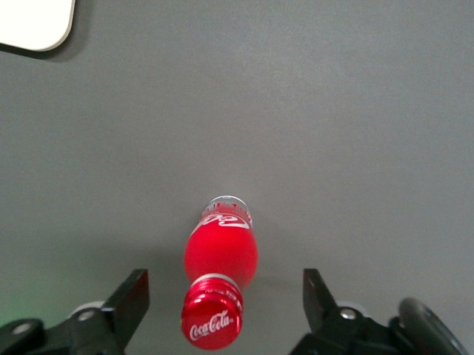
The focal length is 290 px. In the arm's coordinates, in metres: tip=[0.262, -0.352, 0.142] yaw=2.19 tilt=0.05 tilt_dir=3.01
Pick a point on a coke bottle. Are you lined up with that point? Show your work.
Coke bottle: at (220, 265)
Where the gripper would land: (222, 275)
Gap right in the picture ~ -0.001 m
Gap up in the picture ~ 0.007 m
Picture right, in the arm's axes = (cos(yaw), sin(yaw)) = (cos(2.19), sin(2.19)) = (-0.580, 0.814)
Picture up, in the arm's axes = (-sin(yaw), cos(yaw)) = (-0.814, -0.580)
Move = gap right * picture right + gap up * picture up = -0.001 * (-0.580, 0.814) + 0.007 * (-0.814, -0.580) = (-0.005, -0.005) m
New position = tip + move = (0.262, -0.352) + (-0.005, -0.005) = (0.257, -0.357) m
Distance to move = sqrt((-0.005)**2 + (-0.005)**2) = 0.007 m
Lined up (within 0.02 m)? 0.007 < 0.02, so yes
